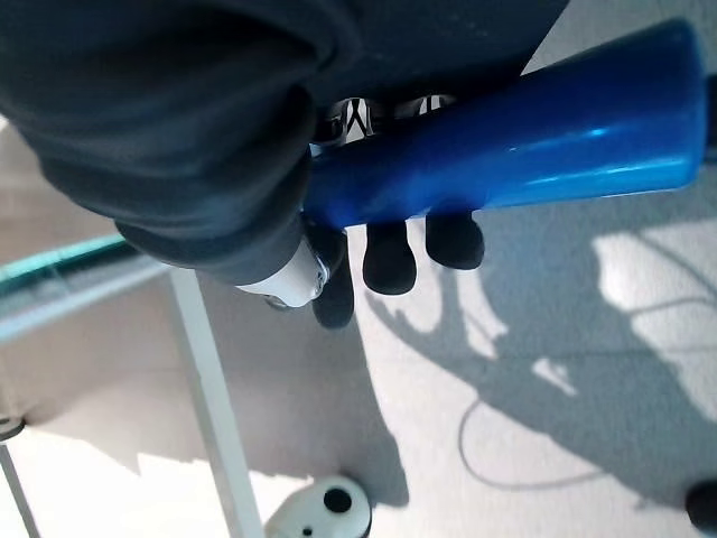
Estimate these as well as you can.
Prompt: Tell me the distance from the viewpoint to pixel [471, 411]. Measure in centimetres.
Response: Roughly 46.7 cm.

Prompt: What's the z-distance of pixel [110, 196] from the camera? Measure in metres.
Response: Roughly 0.054 m.

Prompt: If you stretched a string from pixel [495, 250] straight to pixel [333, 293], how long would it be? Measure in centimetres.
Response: Roughly 31.9 cm.

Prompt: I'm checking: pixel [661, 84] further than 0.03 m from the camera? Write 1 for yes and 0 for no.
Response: 1

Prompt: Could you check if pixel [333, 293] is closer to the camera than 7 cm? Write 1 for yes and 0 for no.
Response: 0

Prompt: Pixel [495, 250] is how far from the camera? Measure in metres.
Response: Roughly 0.405 m.

